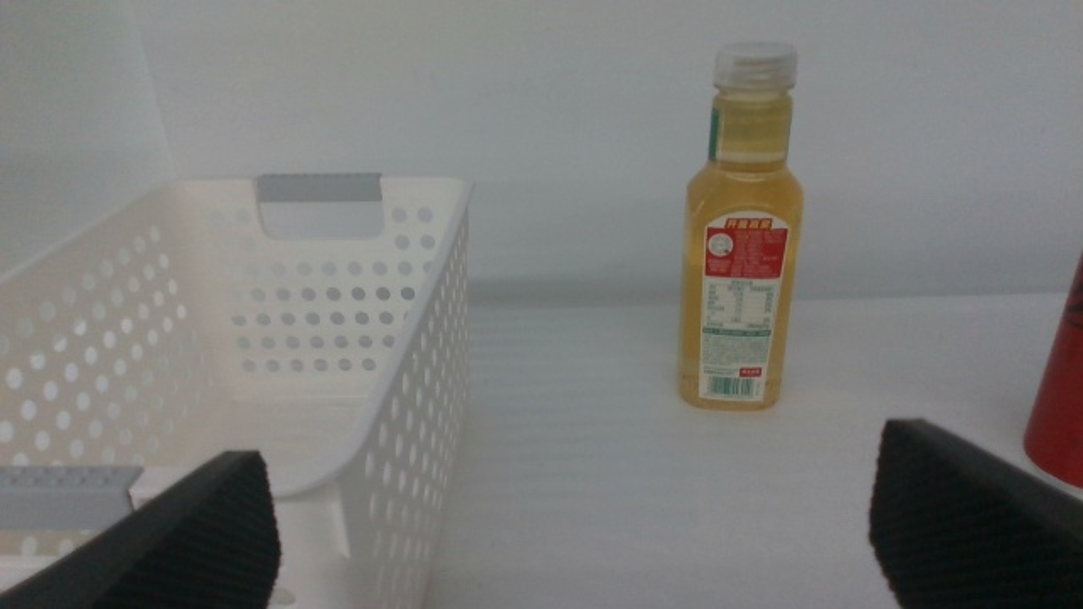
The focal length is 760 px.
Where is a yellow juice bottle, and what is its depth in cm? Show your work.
Location: (742, 212)
Edges: (685, 222), (800, 228)
Size in the image = √((800 − 685)² + (228 − 222)²) = 115 px
Real size ≈ 6.0 cm
Depth = focal length × real size / size in the image = 760 × 6.0 / 115 = 39.7 cm
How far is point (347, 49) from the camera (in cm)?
55.2
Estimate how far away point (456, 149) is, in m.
0.587
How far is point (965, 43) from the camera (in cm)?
55.9
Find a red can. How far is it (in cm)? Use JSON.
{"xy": [1055, 430], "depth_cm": 38.9}
